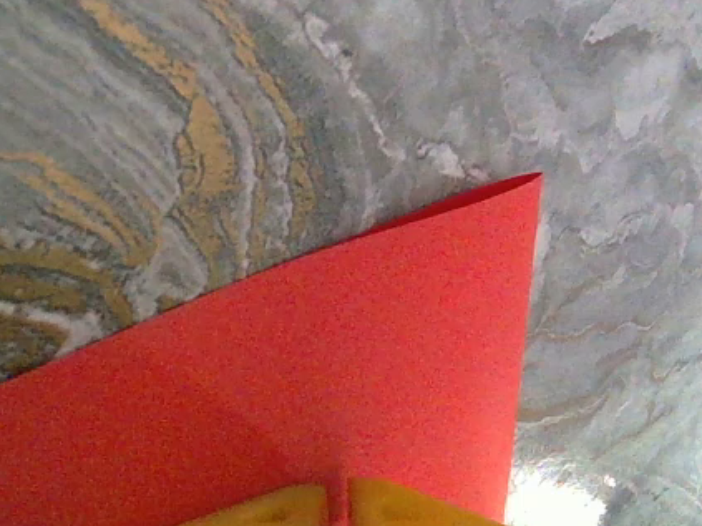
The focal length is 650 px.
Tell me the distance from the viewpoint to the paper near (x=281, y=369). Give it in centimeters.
7.7 centimeters.
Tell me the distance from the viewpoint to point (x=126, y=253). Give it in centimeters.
6.0 centimeters.
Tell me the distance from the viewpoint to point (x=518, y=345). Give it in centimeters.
11.4 centimeters.
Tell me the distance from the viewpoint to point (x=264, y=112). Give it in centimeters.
6.6 centimeters.
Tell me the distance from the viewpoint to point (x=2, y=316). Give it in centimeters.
5.4 centimeters.
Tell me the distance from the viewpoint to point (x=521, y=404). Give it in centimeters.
12.6 centimeters.
